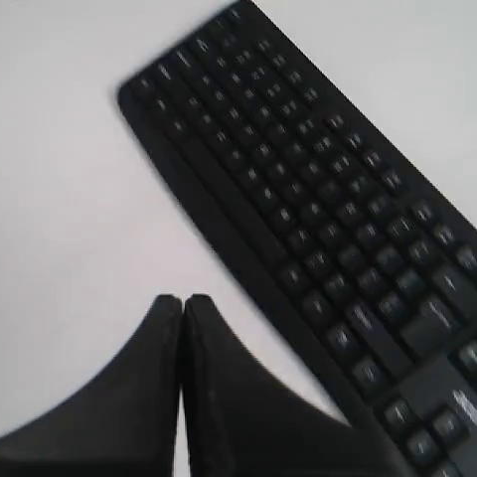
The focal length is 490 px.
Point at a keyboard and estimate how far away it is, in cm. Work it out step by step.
Pixel: (361, 263)
Opposite edges: (264, 314), (430, 182)
Apparent size = √((430 - 264)² + (314 - 182)²) = 212 px
True size ≈ 14.1 cm
Distance = focal length × true size / apparent size = 490 × 14.1 / 212 = 32.6 cm
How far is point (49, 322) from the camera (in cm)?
36.1
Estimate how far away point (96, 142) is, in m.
0.400
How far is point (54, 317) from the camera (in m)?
0.362
